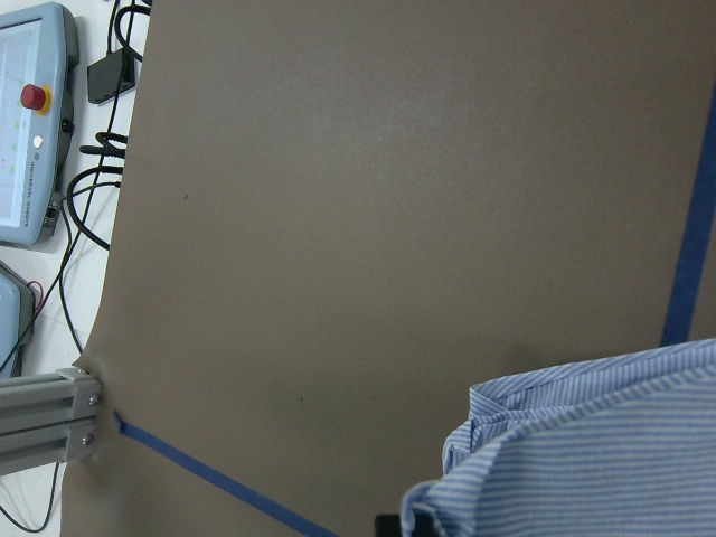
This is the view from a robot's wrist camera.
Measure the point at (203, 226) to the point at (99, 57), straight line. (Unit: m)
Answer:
approx 0.388 m
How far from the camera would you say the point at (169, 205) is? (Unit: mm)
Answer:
396 mm or so.
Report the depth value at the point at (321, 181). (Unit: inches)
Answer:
About 12.9 in.
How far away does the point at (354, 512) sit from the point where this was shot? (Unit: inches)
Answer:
Roughly 11.7 in.
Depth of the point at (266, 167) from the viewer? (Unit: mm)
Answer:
Depth: 351 mm.
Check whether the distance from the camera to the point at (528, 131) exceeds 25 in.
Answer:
Nope.
